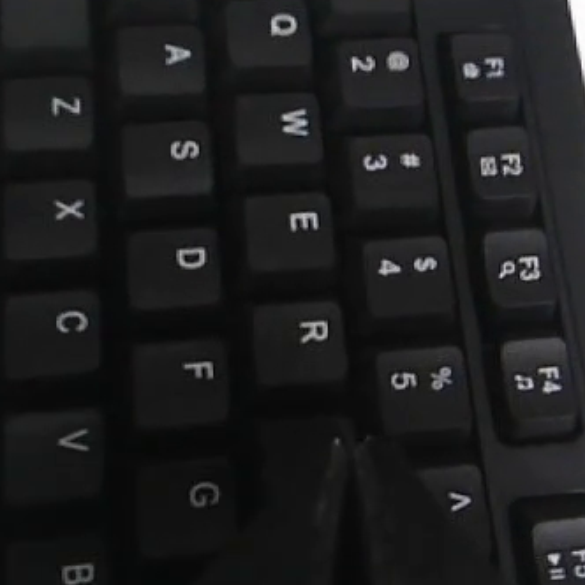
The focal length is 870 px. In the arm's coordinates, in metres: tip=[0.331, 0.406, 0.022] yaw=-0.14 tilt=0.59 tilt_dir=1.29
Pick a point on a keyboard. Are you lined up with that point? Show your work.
Keyboard: at (155, 203)
Spot straight below the gripper: (338, 545)
Offset right in the picture ≈ -0.032 m
Offset up in the picture ≈ 0.054 m
Picture right, in the arm's axes = (cos(yaw), sin(yaw)) = (cos(-0.14), sin(-0.14)) = (0.990, -0.140)
Picture up, in the arm's axes = (-sin(yaw), cos(yaw)) = (0.140, 0.990)
Move = offset right * picture right + offset up * picture up = -0.032 * (0.990, -0.140) + 0.054 * (0.140, 0.990) = (-0.024, 0.058) m
New position = tip + move = (0.331, 0.406) + (-0.024, 0.058) = (0.307, 0.464) m
Distance to move = sqrt((-0.024)^2 + 0.058^2) = 0.063 m
Lined up (within 0.02 m)? 0.063 >= 0.02, so no
